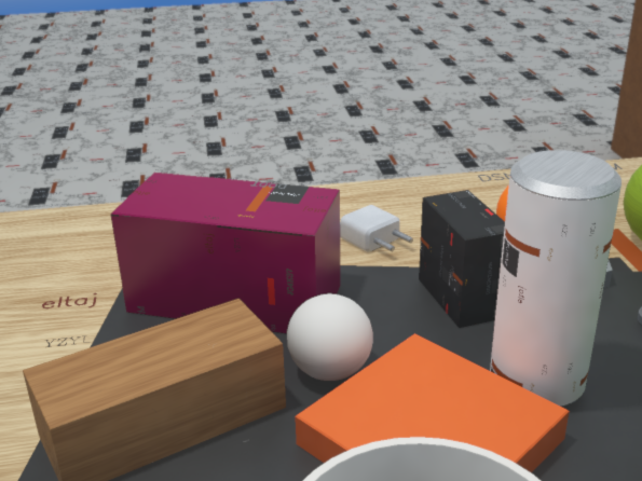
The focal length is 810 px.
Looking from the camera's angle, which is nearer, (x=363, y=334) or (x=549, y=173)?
(x=549, y=173)

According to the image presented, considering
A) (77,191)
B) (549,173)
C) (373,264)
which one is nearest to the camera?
(549,173)

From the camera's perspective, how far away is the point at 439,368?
1.448ft

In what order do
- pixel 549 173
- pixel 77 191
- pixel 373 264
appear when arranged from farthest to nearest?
pixel 77 191 → pixel 373 264 → pixel 549 173

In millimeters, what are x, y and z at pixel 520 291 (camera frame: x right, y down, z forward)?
(102, 26, 410)

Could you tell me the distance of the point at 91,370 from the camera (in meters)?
0.41

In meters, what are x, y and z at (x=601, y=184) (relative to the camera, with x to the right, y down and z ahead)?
(0.132, -0.026, 0.378)

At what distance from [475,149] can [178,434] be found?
2.41 m

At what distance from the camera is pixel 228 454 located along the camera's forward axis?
0.42 meters

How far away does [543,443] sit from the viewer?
39.8 cm

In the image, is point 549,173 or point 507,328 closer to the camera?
point 549,173

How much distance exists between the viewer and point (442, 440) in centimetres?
27.0

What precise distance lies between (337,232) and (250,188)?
6.3 cm

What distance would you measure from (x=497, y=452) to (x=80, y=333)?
10.80 inches

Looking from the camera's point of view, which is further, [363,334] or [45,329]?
[45,329]

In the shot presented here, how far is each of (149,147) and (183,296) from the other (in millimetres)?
2353

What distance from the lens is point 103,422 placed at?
0.39 meters

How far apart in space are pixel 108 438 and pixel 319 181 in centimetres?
213.9

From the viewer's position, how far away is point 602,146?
2.72 meters

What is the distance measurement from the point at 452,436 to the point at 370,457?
0.14 metres

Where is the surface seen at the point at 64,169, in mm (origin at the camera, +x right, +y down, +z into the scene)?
(-833, -229, 2627)

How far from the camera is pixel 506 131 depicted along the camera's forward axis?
2.85 m

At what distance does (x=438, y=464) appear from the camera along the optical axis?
0.890 feet
